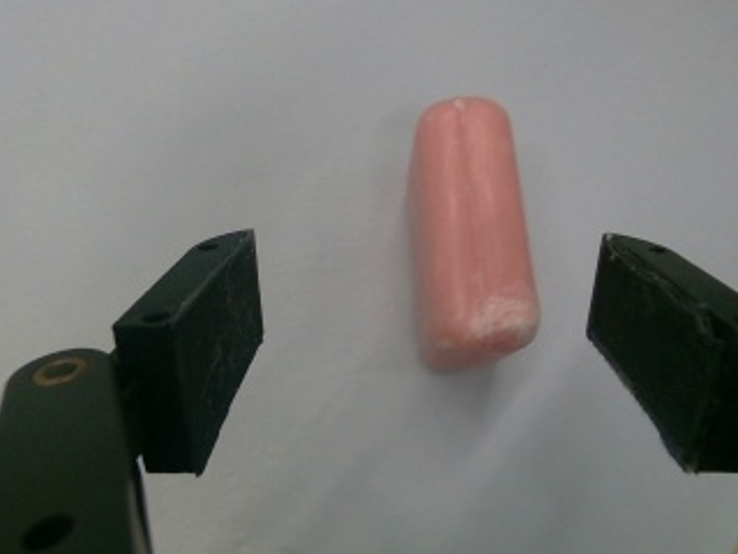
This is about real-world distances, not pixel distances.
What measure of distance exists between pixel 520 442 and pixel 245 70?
189 millimetres

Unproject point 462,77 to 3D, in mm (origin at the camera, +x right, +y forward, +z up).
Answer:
(42, 220, 89)

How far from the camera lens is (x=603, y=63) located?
0.224m

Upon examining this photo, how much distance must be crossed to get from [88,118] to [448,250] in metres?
0.167

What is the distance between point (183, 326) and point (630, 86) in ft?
0.740

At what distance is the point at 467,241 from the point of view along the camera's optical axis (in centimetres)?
13.7

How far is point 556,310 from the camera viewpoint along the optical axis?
0.186 meters

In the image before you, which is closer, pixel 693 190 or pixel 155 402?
pixel 155 402

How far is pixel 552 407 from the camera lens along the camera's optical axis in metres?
0.174

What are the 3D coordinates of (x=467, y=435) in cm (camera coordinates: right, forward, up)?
(3.4, 17.1, -5.5)

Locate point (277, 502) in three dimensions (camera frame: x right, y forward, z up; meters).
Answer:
(-0.030, 0.165, -0.074)

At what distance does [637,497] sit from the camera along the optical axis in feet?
0.539

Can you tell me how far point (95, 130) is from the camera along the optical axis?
21.0 cm

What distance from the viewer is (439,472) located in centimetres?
16.7

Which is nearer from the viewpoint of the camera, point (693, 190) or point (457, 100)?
point (457, 100)

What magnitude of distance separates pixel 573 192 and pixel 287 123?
0.403ft

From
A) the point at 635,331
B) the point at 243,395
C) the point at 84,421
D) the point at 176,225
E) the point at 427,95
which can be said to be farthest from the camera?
the point at 427,95

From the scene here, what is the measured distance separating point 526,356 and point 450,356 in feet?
0.168

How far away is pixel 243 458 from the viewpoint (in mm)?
169

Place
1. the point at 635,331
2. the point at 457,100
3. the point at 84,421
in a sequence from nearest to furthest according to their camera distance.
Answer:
the point at 84,421
the point at 635,331
the point at 457,100

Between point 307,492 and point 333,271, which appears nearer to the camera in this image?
point 307,492

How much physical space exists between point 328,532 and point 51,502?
12.6cm

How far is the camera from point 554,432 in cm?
17.2
